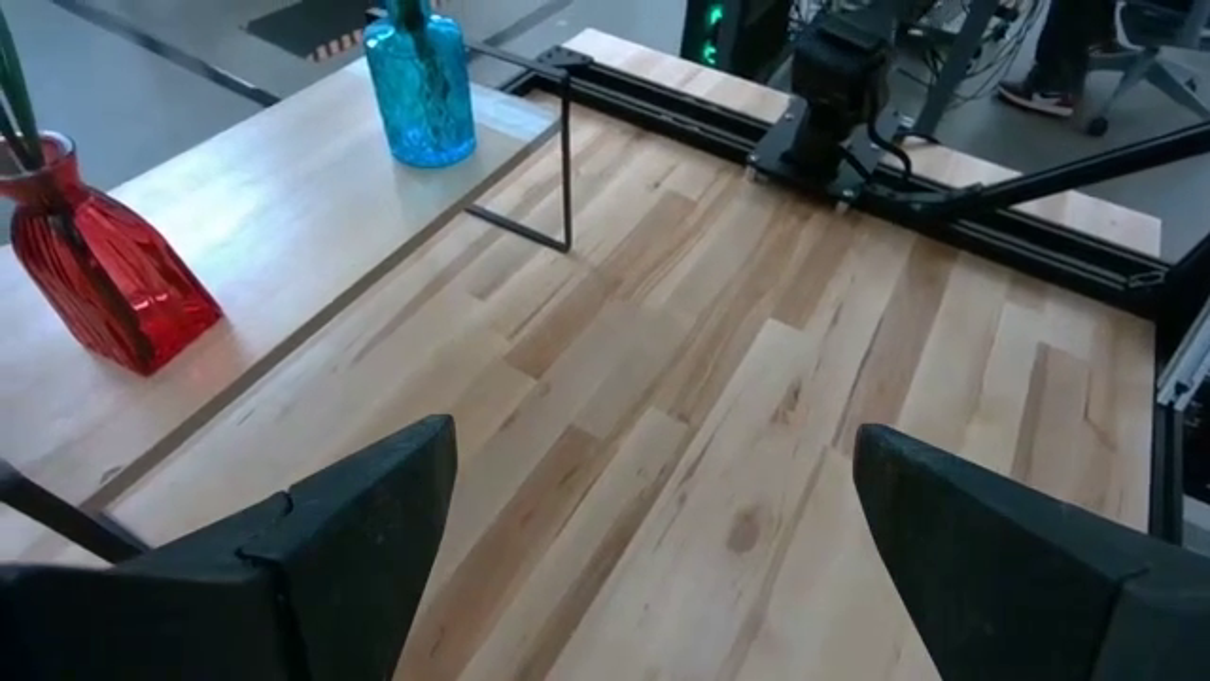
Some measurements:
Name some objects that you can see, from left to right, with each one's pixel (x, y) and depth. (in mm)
red glass vase: [116, 284], 290 mm
blue glass vase: [416, 57], 389 mm
black metal frame: [980, 220], 649 mm

